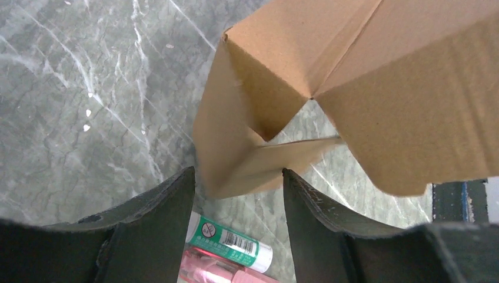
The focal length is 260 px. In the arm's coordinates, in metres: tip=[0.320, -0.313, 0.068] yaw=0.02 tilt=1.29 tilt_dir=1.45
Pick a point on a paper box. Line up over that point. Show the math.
Paper box: pixel (377, 88)
Spot straight below the gripper: (227, 179)
Error right in the image ≈ 0.018 m
Error up in the image ≈ 0.013 m
Image right, in the arm's axes = (cos(yaw), sin(yaw)) = (cos(0.02), sin(0.02)) = (1.000, 0.020)
Image up, in the arm's axes = (-sin(yaw), cos(yaw)) = (-0.020, 1.000)
Move = error right × image right + error up × image up = 0.018 × (1.000, 0.020) + 0.013 × (-0.020, 1.000) = (0.018, 0.013) m
Goal = tip + move = (0.320, -0.313) + (0.018, 0.013) = (0.338, -0.300) m
Length of the move = √(0.018² + 0.013²) = 0.022 m
Lined up to begin with (within 0.02 m)? 0.022 ≥ 0.02, so no
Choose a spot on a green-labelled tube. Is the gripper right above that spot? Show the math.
Green-labelled tube: pixel (231, 240)
Spot straight below the gripper: (227, 179)
Error right in the image ≈ 0.010 m
Error up in the image ≈ -0.036 m
Image right, in the arm's axes = (cos(yaw), sin(yaw)) = (cos(0.02), sin(0.02)) = (1.000, 0.020)
Image up, in the arm's axes = (-sin(yaw), cos(yaw)) = (-0.020, 1.000)
Move = error right × image right + error up × image up = 0.010 × (1.000, 0.020) + (-0.036) × (-0.020, 1.000) = (0.011, -0.036) m
Goal = tip + move = (0.320, -0.313) + (0.011, -0.036) = (0.331, -0.349) m
Length of the move = √(0.011² + (-0.036)²) = 0.038 m
Lined up (within 0.02 m)? 0.038 ≥ 0.02, so no
